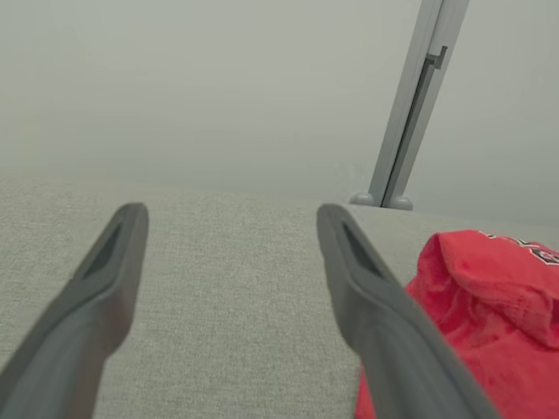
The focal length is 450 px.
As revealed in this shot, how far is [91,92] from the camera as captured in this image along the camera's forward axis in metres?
0.68

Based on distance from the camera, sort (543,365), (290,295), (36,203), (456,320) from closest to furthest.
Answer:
(543,365)
(456,320)
(290,295)
(36,203)

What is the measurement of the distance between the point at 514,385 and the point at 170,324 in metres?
0.19

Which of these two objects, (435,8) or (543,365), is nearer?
(543,365)

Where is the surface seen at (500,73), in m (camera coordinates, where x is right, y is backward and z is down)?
(0.342, -0.693, -0.211)

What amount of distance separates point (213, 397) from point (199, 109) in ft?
1.75

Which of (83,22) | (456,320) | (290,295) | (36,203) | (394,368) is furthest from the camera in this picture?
(83,22)

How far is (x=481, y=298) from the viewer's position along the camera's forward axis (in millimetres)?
244

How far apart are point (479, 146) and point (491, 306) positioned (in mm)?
585

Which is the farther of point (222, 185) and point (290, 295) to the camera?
point (222, 185)

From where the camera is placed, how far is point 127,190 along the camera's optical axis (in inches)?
17.46

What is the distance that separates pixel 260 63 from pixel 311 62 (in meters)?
0.08

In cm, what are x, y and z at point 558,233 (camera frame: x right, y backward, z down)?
(30.1, -49.6, 2.6)

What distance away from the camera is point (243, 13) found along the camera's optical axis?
63.0cm

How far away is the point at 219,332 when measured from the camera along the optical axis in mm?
283

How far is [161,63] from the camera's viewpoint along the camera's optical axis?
25.95 inches

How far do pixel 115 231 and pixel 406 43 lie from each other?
2.188 feet

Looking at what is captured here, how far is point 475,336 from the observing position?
9.40 inches

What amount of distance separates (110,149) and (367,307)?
0.72m

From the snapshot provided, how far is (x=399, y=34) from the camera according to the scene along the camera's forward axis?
657mm

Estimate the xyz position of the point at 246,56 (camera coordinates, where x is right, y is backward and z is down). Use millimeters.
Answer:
(-51, -661, -234)

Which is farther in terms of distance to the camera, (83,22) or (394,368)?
(83,22)

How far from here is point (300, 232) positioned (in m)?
0.41
